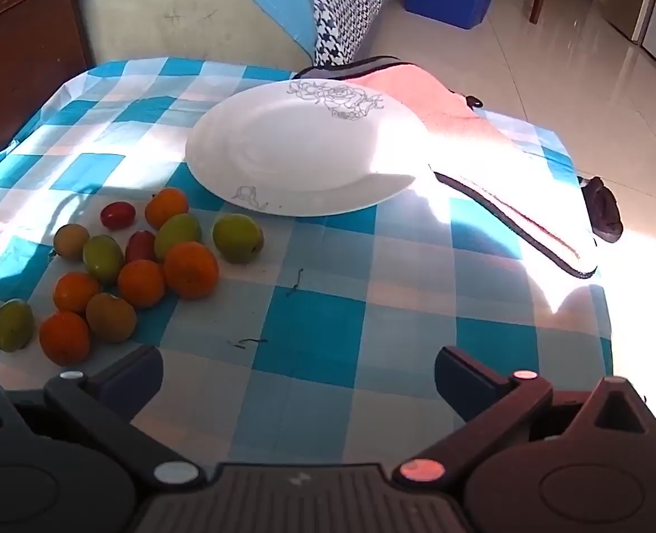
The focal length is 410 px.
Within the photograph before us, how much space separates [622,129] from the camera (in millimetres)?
1147

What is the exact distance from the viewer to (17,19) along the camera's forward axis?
0.309m

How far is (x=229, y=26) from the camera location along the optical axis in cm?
43.1

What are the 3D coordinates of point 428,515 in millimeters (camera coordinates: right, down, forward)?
(14, 33, 48)

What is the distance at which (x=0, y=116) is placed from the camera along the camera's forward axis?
0.339 metres

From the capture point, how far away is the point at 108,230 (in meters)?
0.280

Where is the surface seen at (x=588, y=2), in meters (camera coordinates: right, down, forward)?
(2.382, -2.285, 2.619)

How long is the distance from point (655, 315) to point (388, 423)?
0.812m

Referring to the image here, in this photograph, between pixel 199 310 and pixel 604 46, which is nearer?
pixel 199 310

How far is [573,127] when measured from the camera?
1089 millimetres

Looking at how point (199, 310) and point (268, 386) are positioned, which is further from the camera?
point (199, 310)

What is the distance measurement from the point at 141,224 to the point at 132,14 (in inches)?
13.58

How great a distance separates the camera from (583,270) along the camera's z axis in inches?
10.73

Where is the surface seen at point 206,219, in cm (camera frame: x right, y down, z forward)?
(-8.7, -3.3, 28.9)

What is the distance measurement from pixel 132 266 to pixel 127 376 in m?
0.149

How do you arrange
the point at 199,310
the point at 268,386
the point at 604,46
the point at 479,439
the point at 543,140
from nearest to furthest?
the point at 479,439
the point at 268,386
the point at 199,310
the point at 543,140
the point at 604,46

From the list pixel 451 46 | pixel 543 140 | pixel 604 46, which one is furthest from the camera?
pixel 604 46

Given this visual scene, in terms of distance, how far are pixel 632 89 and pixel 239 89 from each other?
1.919m

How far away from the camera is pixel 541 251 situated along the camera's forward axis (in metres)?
0.291

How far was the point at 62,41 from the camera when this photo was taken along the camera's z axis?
15.71 inches

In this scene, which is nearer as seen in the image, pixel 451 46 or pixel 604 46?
pixel 451 46

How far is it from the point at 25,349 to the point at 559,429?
0.280 m

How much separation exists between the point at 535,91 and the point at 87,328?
1.452m
